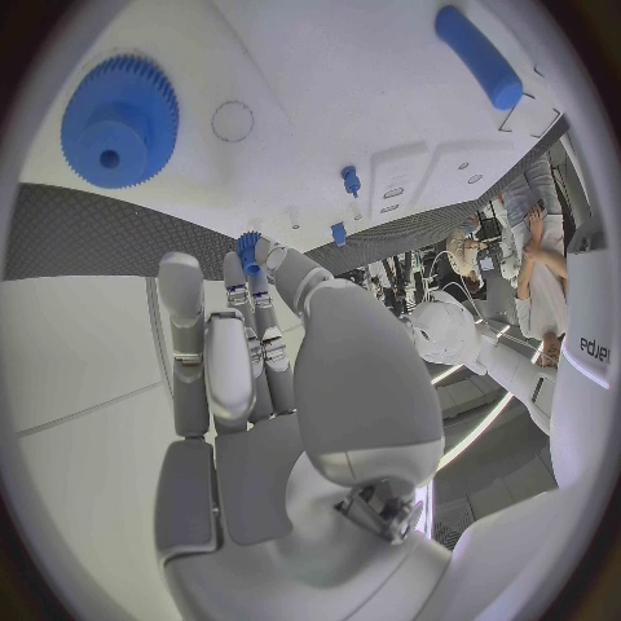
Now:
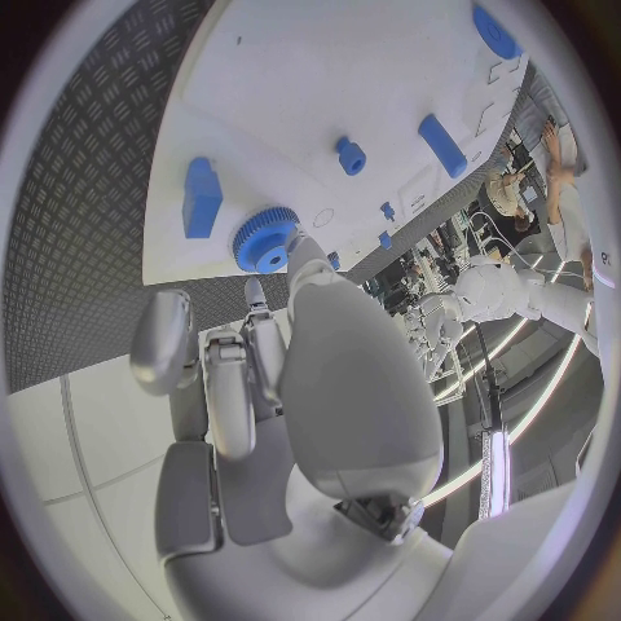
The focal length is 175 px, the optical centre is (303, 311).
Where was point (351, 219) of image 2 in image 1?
[292, 161]
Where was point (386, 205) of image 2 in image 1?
[350, 170]
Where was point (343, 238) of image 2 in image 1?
[278, 196]
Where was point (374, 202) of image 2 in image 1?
[334, 150]
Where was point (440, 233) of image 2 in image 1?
[396, 263]
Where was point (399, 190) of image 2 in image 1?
[373, 156]
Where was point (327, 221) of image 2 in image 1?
[248, 140]
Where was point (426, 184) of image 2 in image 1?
[411, 172]
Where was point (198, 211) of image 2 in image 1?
moved
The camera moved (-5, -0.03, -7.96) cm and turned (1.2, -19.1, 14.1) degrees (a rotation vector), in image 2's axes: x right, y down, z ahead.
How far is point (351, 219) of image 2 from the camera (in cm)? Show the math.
Match in image 1: (292, 161)
Lens distortion: too large to triangulate
Depth ≈ 19.8 cm
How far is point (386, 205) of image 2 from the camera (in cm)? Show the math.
Match in image 1: (350, 170)
Lens distortion: too large to triangulate
Depth ≈ 19.9 cm
